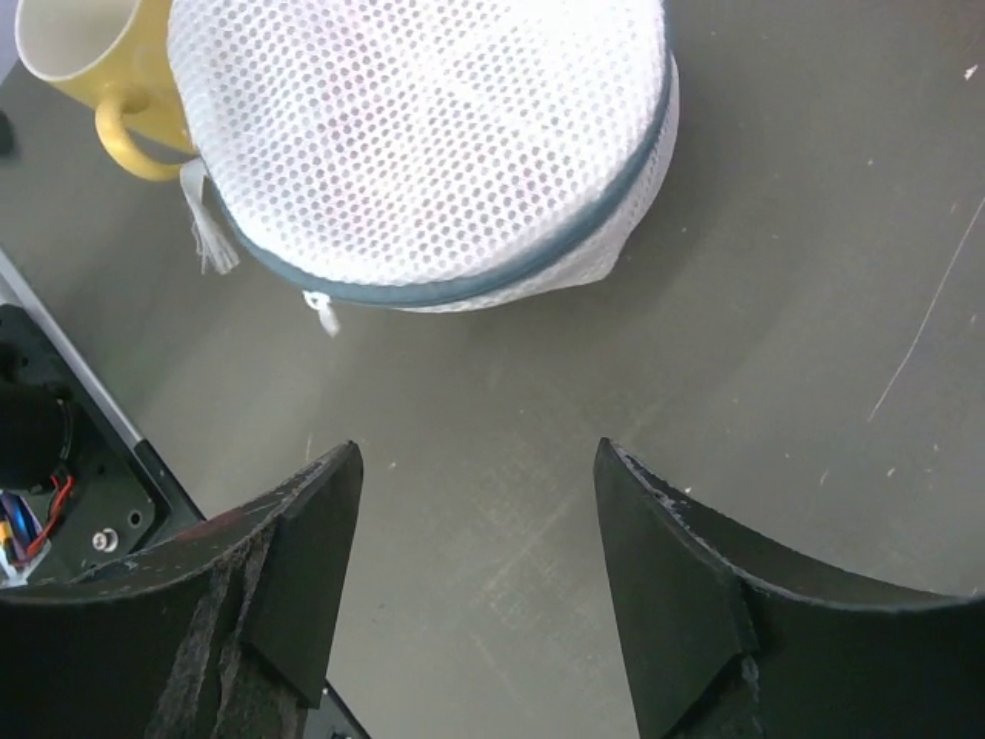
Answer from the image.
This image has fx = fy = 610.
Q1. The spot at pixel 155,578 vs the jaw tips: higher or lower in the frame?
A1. Lower

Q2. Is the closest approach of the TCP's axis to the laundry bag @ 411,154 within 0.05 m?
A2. Yes

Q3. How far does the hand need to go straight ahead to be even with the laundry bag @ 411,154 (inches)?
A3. 3.7

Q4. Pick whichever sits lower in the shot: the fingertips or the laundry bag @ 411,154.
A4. The fingertips

